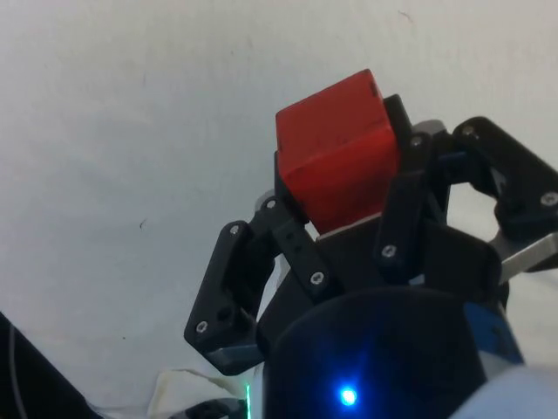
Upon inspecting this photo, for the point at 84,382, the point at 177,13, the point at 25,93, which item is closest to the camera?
the point at 177,13

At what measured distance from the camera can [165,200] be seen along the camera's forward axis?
56.2 centimetres

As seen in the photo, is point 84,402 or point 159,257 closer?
point 159,257

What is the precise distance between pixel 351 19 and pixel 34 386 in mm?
628

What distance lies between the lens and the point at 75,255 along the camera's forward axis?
613 mm

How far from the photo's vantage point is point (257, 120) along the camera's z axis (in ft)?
1.644

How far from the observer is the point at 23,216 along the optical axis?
0.571m

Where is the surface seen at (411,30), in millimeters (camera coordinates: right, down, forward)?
(111, -159, 451)

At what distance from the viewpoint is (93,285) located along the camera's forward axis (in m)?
0.646

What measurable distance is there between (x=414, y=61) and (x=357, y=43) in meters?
0.055

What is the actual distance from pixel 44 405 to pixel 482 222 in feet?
2.062

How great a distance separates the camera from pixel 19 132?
1.651 feet

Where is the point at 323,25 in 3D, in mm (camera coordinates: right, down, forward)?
(36, -161, 445)

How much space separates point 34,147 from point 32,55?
97 millimetres

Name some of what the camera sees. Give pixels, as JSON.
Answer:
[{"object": "red cube", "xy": [338, 149]}]

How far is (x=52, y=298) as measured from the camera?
0.659 meters

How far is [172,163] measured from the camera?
1.745 ft

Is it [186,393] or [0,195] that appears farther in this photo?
[186,393]
